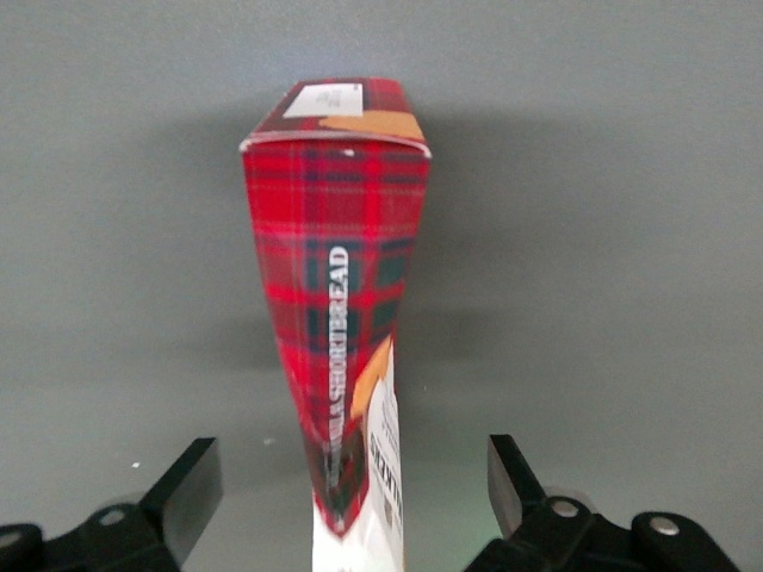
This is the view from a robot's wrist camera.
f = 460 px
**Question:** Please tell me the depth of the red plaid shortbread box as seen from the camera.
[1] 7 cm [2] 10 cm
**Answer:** 2

